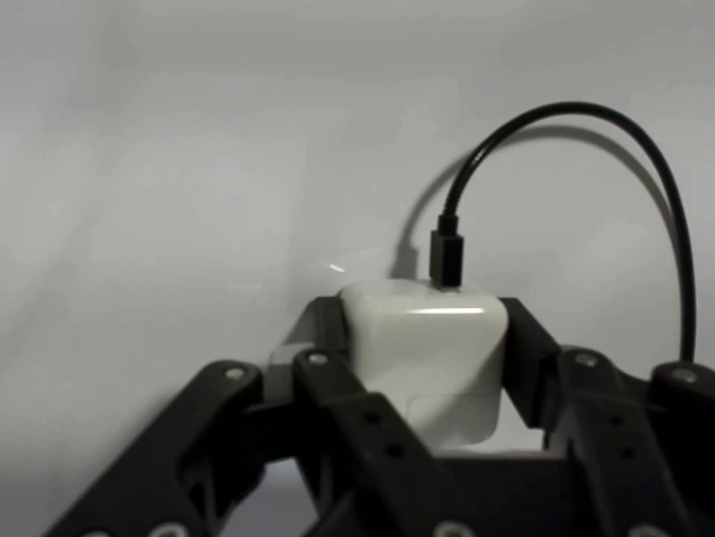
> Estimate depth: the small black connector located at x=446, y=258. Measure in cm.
15.8cm
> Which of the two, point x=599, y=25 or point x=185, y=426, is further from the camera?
point x=599, y=25
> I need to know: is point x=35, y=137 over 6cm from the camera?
yes
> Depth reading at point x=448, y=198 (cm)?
16.6cm
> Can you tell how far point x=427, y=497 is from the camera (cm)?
7.6cm
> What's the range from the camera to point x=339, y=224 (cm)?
16.9cm
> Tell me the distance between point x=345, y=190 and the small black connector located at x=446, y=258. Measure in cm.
3.7cm
